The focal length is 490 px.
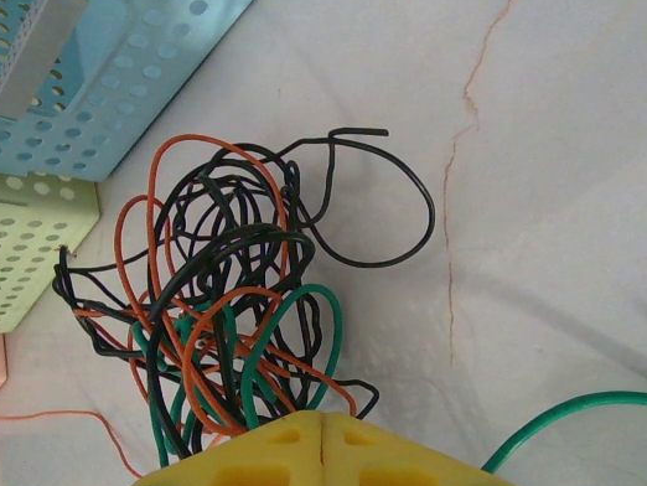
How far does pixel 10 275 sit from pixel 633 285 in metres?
0.370

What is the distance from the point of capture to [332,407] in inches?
7.14

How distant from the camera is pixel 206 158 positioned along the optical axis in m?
0.253

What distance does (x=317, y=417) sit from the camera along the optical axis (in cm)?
8.6

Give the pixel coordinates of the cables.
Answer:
(234, 287)

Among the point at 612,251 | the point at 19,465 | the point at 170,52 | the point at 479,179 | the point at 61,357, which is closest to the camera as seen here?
the point at 612,251

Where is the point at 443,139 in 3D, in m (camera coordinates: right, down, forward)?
(0.039, -0.034, 0.163)

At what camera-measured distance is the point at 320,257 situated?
0.632 ft

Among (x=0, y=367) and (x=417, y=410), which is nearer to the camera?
(x=417, y=410)

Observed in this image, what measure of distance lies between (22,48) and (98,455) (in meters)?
0.239

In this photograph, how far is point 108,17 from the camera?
0.337 metres

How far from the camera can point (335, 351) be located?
172mm

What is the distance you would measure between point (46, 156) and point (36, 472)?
25.5 cm

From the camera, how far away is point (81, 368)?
33.0 centimetres

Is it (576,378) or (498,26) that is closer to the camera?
(576,378)

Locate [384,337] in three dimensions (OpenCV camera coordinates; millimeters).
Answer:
(21, 33, 169)

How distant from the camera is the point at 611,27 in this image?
132mm

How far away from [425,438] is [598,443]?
0.051 metres
